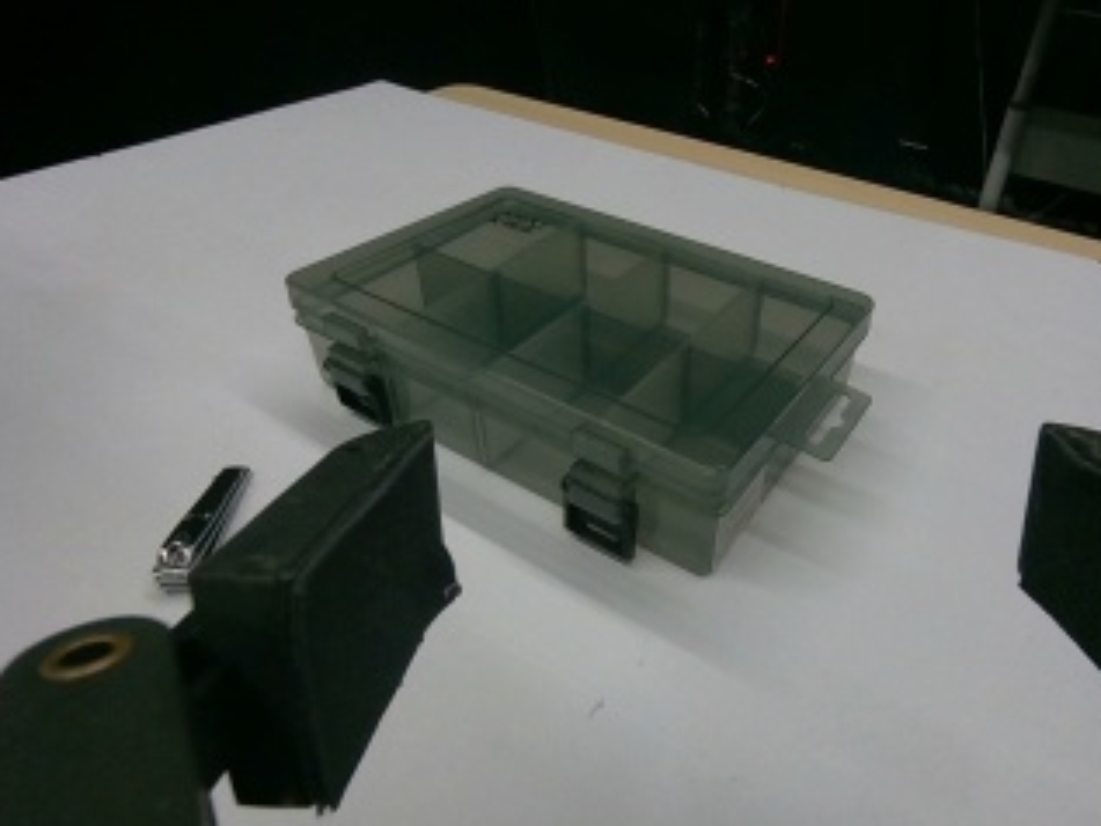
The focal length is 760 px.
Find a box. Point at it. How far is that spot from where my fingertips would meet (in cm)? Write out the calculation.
Where the fingertips would meet: pixel (725, 459), depth: about 11.2 cm
Box: pixel (619, 359), depth: about 30.8 cm
Forward = object depth - fingertip depth = 30.8 - 11.2 = 19.6 cm
Right of the fingertips: about -2.7 cm
Down from the fingertips: about -2.9 cm
Distance = sqrt(forward^2 + right^2 + down^2) = sqrt(19.6^2 + (-2.7)^2 + (-2.9)^2) = 20.0 cm
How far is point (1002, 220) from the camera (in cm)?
53.9
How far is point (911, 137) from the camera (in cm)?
185.7
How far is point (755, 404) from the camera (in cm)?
24.8
